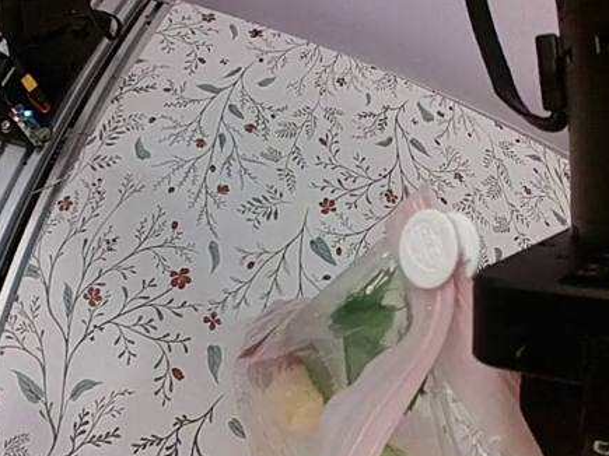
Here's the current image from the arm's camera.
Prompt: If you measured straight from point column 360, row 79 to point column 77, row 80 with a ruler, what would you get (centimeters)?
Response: Around 34 centimeters.

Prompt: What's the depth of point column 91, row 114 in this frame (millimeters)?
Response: Around 446 millimeters.

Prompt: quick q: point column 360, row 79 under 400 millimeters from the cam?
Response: Nope.

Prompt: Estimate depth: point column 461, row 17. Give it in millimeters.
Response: Around 555 millimeters.

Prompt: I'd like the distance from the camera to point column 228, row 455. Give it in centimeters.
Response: Around 34 centimeters.

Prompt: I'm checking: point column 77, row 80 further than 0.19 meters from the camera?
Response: Yep.

